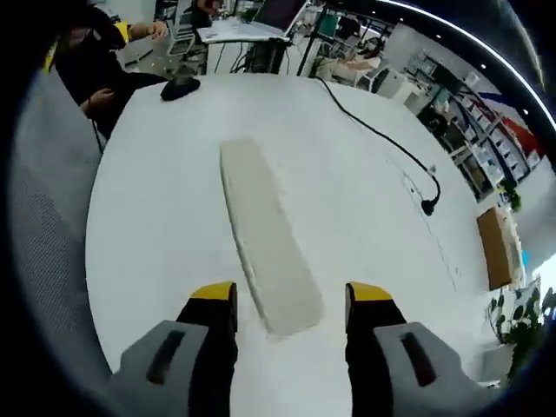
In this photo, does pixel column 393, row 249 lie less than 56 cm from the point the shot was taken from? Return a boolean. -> true
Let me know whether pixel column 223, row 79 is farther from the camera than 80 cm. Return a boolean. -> false
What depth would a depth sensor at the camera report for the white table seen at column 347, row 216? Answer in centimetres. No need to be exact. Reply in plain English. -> I'd estimate 25 cm.
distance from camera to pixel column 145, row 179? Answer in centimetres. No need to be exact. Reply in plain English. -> Estimated at 20 cm.
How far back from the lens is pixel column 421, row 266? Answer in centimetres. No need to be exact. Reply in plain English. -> Maybe 24 cm.
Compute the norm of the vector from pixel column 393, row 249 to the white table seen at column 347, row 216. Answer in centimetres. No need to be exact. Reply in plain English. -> Around 9 cm, point to point.
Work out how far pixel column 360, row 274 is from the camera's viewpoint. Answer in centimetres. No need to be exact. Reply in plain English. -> It's about 21 cm away.
